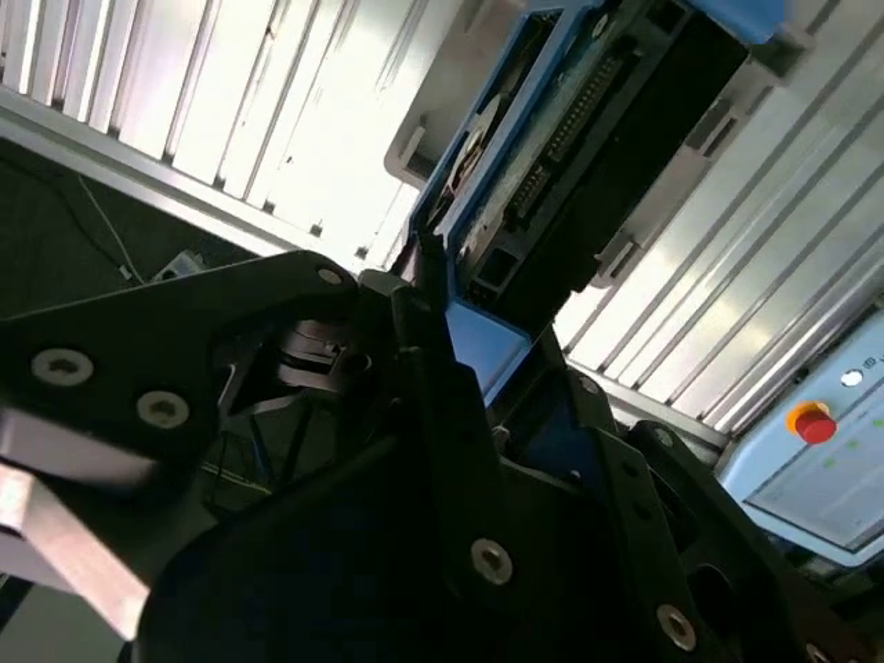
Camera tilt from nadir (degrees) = 29
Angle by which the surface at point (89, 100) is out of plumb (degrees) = 90
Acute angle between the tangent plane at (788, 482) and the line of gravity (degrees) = 89
